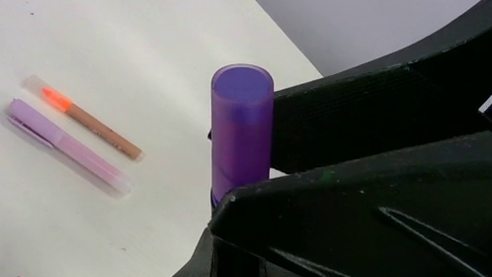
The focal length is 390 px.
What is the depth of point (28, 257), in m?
0.29
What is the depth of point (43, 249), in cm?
29.6
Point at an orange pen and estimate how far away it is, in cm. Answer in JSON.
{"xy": [35, 84], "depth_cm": 34.3}
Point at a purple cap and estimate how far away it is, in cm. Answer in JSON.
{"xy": [241, 86], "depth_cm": 8.8}
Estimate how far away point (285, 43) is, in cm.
65.2
